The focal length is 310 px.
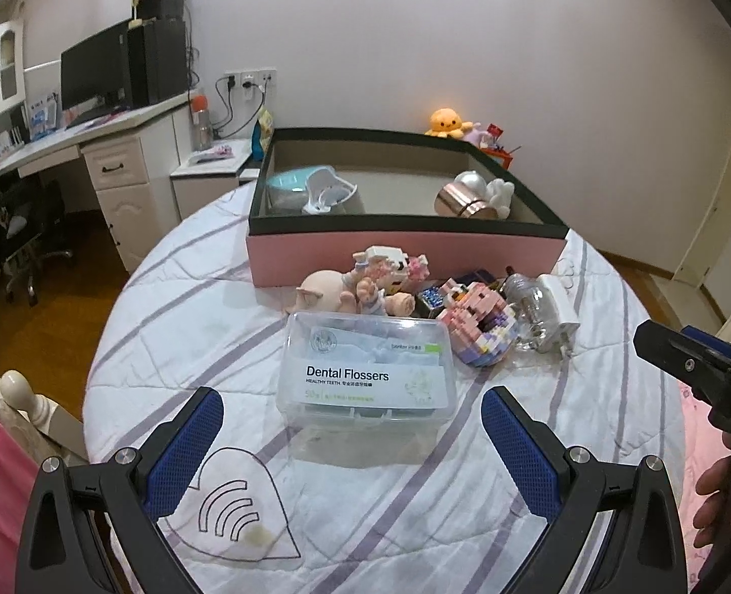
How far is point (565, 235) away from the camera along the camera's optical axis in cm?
24.8

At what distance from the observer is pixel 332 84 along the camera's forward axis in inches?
44.08

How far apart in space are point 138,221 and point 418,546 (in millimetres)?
1315

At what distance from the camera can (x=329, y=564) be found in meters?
0.101

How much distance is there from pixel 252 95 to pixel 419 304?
137.4 cm

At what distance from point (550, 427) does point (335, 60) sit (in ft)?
4.655

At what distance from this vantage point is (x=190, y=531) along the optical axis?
0.099m

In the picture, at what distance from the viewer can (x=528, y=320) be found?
0.676ft

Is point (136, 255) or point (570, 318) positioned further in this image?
point (136, 255)

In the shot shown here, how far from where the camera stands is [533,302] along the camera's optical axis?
0.212m

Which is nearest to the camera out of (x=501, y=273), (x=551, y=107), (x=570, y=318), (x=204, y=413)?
(x=204, y=413)

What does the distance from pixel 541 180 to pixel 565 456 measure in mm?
1783

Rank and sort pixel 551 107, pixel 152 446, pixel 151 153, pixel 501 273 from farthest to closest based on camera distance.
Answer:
pixel 551 107 > pixel 151 153 > pixel 501 273 > pixel 152 446

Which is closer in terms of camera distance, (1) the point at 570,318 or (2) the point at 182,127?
(1) the point at 570,318

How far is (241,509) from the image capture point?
0.371 ft

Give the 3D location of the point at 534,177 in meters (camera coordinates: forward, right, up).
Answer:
(1.424, 0.922, 0.645)

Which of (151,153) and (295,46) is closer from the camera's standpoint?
(151,153)

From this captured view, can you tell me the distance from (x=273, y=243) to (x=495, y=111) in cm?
146.9

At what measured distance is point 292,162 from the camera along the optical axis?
0.375m

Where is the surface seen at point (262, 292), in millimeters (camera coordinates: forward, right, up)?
(220, -75, 4)

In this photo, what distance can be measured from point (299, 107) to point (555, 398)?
142.5 centimetres

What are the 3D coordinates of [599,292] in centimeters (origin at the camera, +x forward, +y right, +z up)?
(27.4, 26.1, 0.5)

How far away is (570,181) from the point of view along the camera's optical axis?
1.414 m
